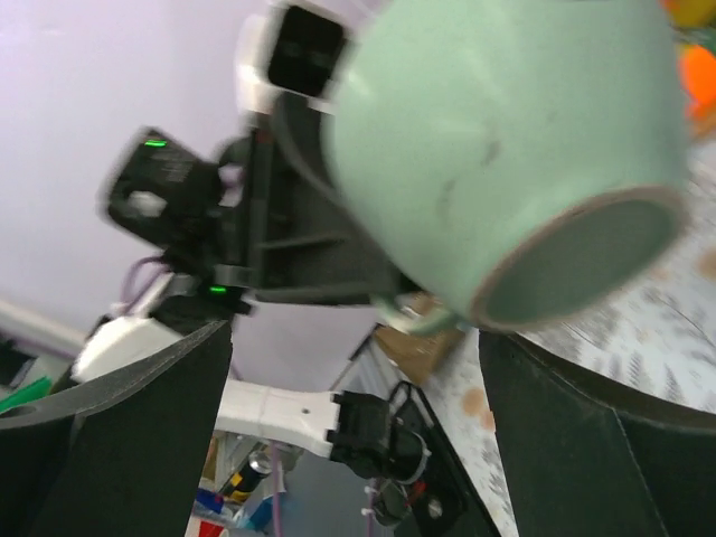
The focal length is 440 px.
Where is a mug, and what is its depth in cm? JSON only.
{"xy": [506, 137], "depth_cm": 7.5}
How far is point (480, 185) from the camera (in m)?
0.079
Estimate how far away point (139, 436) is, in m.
0.087
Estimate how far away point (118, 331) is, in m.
0.376
